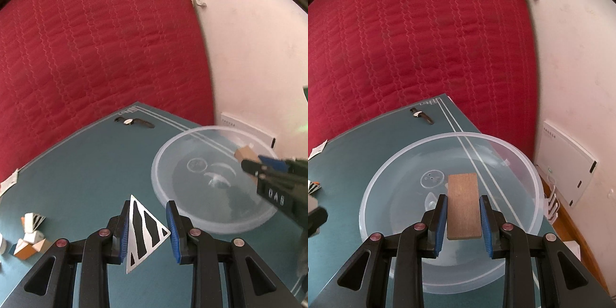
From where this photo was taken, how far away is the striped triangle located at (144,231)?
Estimated at 8.3 cm.
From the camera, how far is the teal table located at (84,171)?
Its depth is about 32.4 cm.
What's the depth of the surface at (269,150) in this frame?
About 20.6 cm from the camera.
